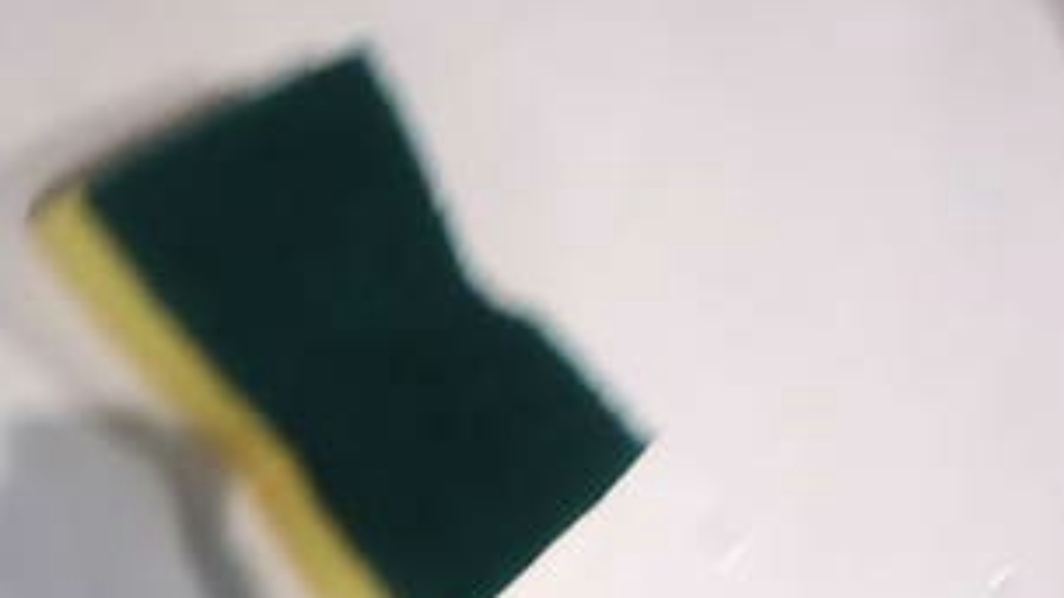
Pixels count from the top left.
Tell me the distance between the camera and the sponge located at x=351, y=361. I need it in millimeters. 295
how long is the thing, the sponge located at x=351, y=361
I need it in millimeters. 103
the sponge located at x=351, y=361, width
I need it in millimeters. 60
